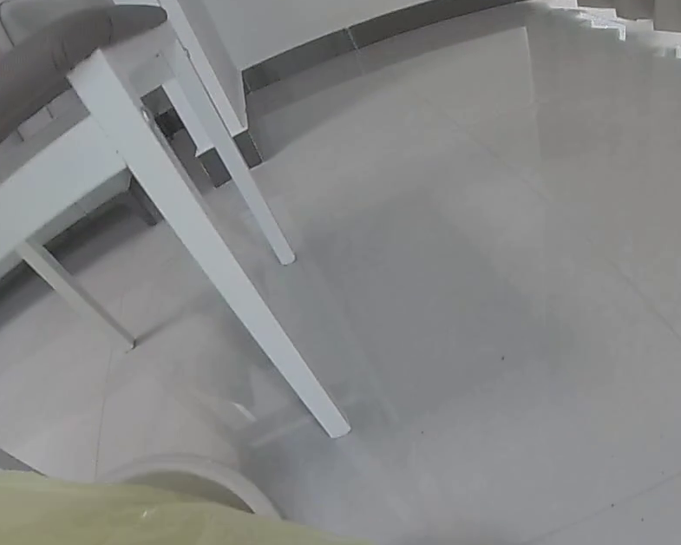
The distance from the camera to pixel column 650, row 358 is 42.0 cm.
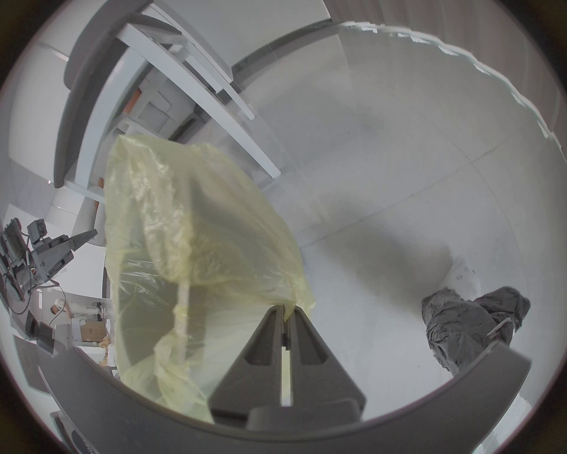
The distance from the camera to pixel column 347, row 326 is 21.5 cm.
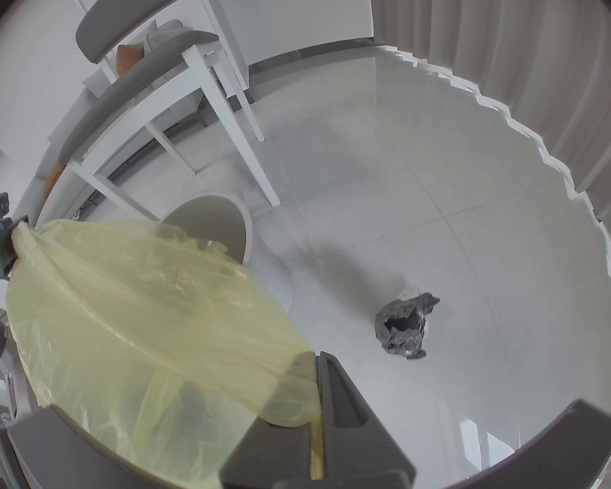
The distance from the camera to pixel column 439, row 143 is 52.1 cm.
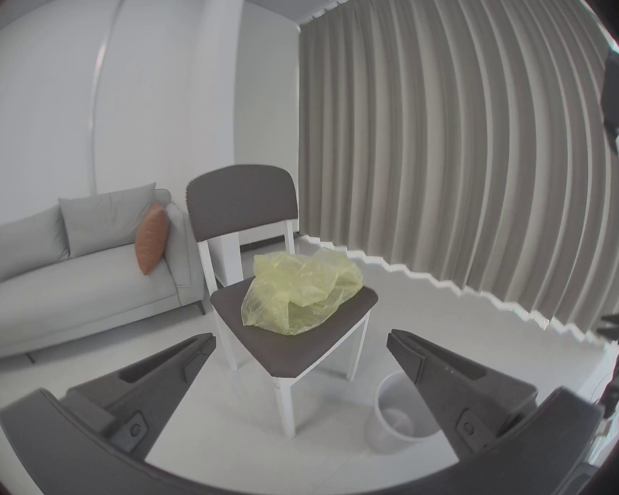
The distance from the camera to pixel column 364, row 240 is 184.6 cm.
